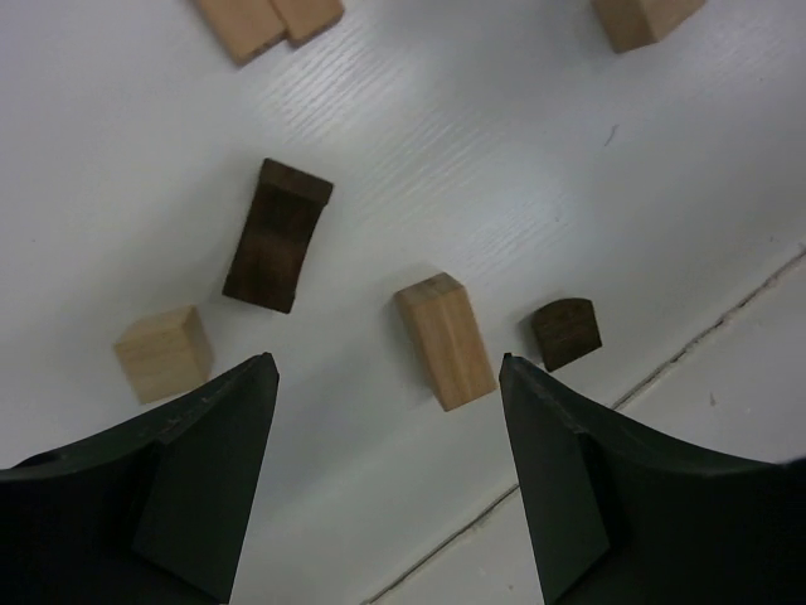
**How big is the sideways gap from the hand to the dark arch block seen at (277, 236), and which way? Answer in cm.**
left by 5.1 centimetres

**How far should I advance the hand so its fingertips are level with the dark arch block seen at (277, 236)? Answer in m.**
0.084 metres

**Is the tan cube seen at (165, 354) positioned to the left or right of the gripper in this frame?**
left

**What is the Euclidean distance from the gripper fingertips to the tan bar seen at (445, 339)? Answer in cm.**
8.7 centimetres

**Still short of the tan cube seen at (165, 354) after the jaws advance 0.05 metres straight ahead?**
no

